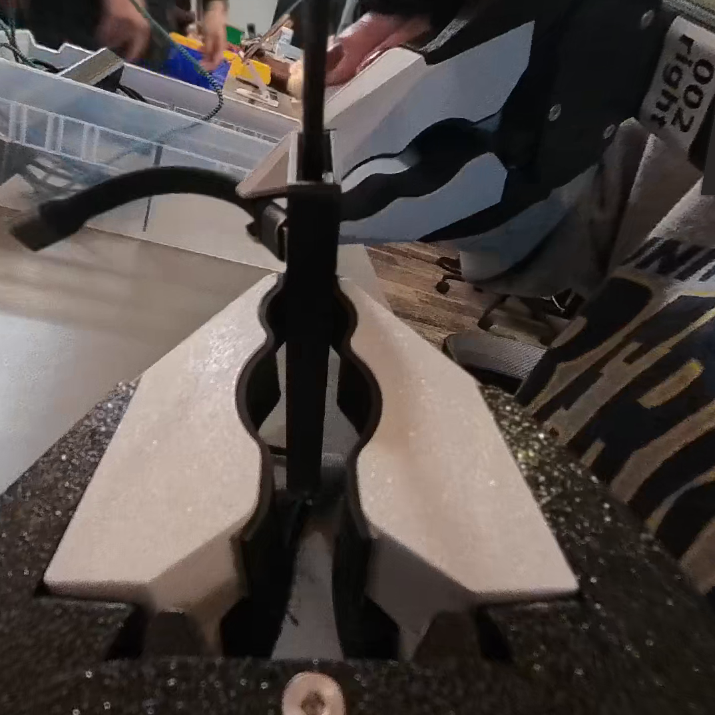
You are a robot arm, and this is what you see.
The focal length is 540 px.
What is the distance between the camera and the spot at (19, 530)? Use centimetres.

about 6.7 centimetres

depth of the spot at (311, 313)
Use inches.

about 4.6 inches

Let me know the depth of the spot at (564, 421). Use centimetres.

about 29.4 centimetres

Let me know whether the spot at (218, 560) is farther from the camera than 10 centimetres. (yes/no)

no

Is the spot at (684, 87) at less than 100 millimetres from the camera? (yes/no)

no

